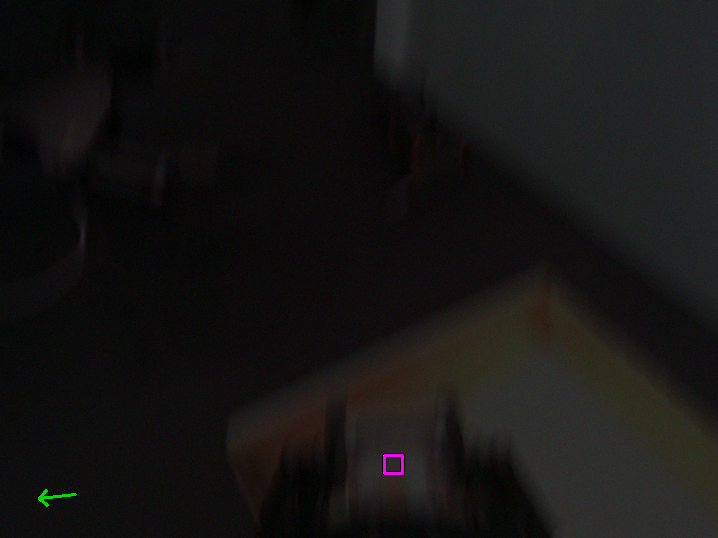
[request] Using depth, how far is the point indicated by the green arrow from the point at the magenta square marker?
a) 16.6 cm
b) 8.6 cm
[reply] a
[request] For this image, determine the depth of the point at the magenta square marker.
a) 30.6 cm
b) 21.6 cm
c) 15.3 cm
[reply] c
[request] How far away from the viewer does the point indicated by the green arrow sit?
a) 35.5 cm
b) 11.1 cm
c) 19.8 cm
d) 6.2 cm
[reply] c
